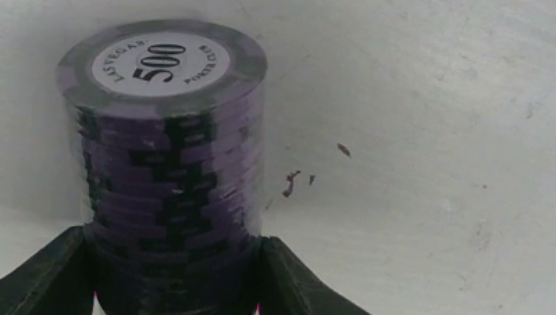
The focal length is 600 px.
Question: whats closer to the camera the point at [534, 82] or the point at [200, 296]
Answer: the point at [200, 296]

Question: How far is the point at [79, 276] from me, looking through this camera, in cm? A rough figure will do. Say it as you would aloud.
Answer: twelve centimetres

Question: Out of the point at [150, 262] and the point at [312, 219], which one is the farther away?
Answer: the point at [312, 219]

